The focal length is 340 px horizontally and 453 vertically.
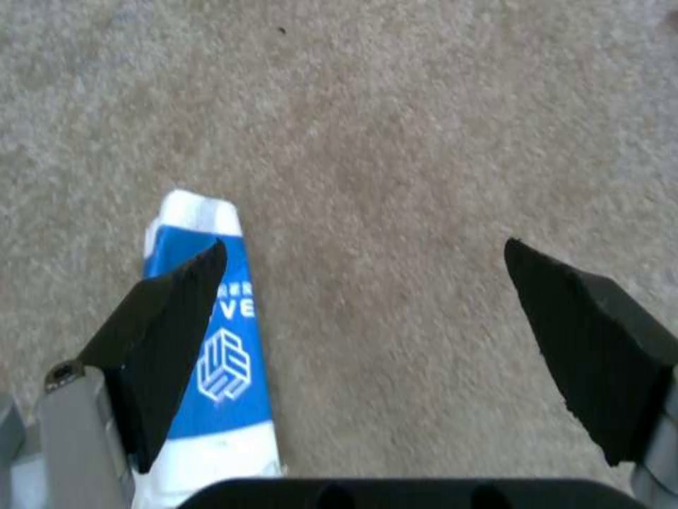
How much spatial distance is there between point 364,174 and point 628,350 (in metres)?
0.289

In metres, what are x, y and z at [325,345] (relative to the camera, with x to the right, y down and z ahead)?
(-0.014, 0.063, 0.317)

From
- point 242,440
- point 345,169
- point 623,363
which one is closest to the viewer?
point 623,363

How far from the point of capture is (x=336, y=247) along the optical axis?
33.5 cm

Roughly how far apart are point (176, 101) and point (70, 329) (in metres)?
0.186

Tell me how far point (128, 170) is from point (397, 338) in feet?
0.935

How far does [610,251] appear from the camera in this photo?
364 mm

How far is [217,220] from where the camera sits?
29.6cm

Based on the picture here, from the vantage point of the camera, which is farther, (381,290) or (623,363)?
(381,290)

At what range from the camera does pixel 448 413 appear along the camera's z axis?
31.6cm

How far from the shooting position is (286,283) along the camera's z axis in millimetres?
324

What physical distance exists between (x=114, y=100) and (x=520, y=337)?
43.9cm

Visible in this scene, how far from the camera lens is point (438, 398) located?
0.318 metres

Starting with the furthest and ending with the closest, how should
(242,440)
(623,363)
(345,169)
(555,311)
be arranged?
1. (345,169)
2. (242,440)
3. (555,311)
4. (623,363)

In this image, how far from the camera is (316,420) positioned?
11.97 inches

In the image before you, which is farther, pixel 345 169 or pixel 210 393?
pixel 345 169

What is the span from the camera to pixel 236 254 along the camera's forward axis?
30.4cm

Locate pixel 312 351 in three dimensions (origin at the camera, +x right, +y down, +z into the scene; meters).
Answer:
(-0.025, 0.067, 0.315)

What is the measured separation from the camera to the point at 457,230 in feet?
1.153

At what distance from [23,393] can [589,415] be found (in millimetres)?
381

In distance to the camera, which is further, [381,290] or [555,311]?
[381,290]

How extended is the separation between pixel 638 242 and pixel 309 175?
1.177 feet

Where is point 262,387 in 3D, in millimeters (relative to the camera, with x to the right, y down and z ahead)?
(-66, 84, 288)
